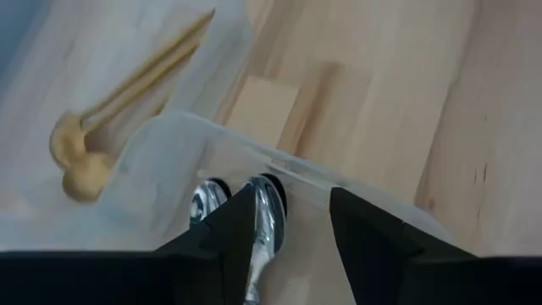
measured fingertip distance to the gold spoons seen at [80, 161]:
17.3 cm
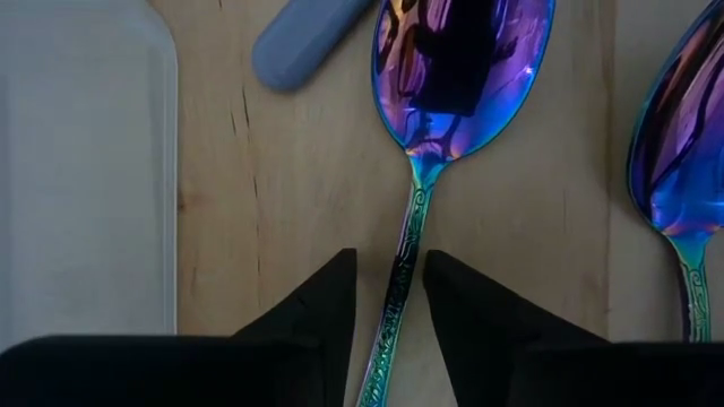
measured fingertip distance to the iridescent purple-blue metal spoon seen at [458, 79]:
5.6 cm
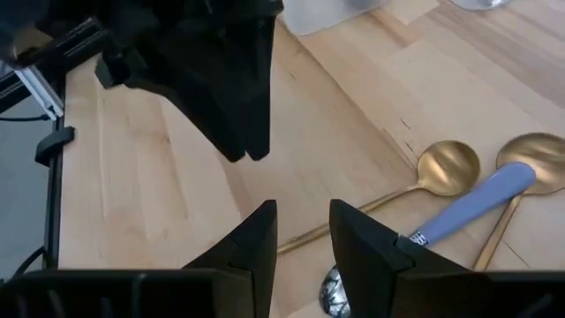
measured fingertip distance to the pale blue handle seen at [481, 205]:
14.7 cm
